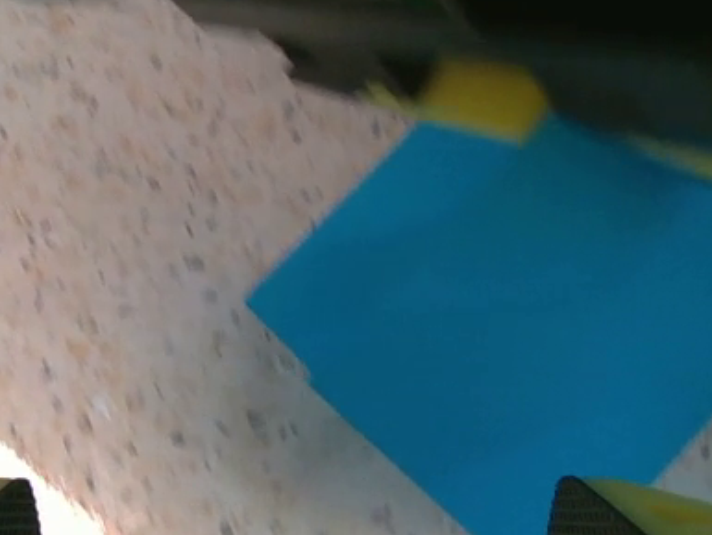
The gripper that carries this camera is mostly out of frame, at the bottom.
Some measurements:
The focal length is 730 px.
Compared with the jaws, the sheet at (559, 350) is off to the right.
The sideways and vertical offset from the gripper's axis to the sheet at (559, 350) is 2 in right and 1 in down.
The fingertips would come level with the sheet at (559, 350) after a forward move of 3 in.
